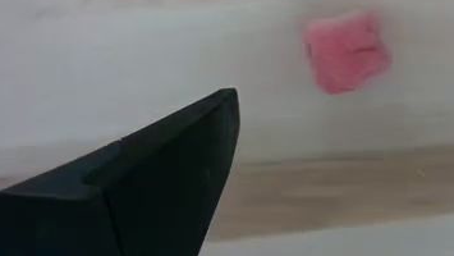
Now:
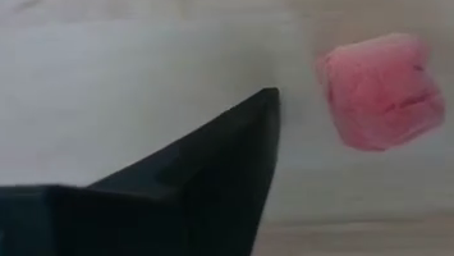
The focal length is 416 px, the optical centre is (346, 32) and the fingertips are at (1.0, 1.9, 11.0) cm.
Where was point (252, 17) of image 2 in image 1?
[254, 1]
